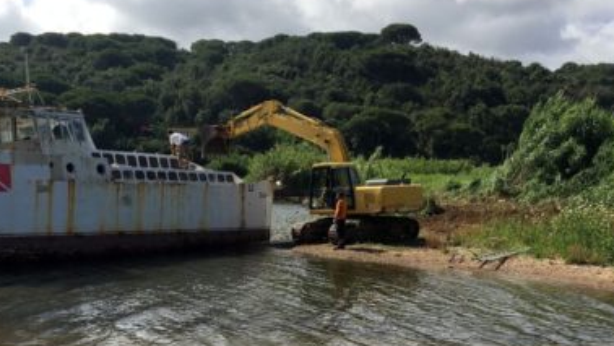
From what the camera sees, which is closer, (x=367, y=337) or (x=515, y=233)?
(x=367, y=337)

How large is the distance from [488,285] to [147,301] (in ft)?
25.7

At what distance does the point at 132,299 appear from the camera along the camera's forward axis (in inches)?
566

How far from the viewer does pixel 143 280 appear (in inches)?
670

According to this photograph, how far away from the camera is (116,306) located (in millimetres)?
13648

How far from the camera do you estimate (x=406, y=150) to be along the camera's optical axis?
77.7 meters

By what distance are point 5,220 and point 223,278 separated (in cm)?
582

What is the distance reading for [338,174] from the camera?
24.3m

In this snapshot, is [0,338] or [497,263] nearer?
[0,338]

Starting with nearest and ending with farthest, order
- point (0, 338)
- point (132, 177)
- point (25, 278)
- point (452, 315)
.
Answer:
point (0, 338) → point (452, 315) → point (25, 278) → point (132, 177)

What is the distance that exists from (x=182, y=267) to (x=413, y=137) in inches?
2438

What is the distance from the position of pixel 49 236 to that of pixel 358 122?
2356 inches

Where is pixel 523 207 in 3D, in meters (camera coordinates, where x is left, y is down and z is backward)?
(-8.18, 1.29, -28.06)

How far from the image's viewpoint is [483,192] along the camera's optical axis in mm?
35569

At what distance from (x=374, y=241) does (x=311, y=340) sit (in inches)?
517

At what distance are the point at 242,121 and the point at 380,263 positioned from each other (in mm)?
9334

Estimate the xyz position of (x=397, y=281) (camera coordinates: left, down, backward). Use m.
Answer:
(-2.12, 2.57, -17.33)

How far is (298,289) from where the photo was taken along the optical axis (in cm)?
1605

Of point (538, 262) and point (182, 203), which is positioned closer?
point (538, 262)

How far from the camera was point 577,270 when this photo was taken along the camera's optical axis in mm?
18291

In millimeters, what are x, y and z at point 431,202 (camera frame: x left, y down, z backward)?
(-5131, 1213, -30540)

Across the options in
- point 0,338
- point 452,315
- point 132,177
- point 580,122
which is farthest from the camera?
point 580,122

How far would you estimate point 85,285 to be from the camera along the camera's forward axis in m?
16.0
